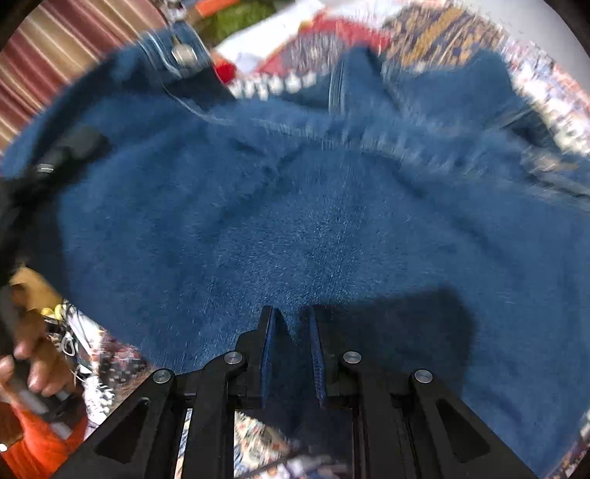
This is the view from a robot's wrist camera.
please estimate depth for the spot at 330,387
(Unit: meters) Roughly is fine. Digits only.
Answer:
0.07
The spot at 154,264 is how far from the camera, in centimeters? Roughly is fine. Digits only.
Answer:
13
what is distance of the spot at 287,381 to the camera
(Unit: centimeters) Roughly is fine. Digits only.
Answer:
11
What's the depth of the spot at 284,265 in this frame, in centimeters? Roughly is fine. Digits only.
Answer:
14
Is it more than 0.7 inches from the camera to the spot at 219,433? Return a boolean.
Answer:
true
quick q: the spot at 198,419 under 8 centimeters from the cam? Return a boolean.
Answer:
true
